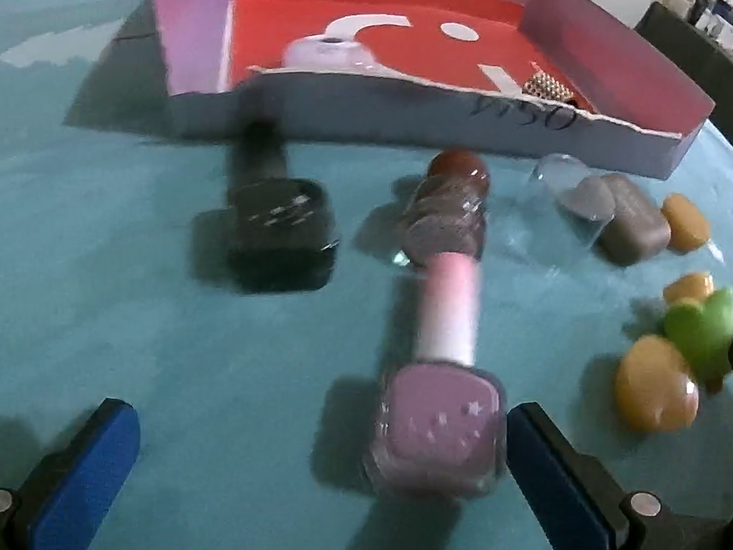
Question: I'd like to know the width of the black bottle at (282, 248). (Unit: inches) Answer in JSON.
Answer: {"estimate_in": 1.3}

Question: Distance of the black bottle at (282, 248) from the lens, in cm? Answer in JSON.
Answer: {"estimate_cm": 13.2}

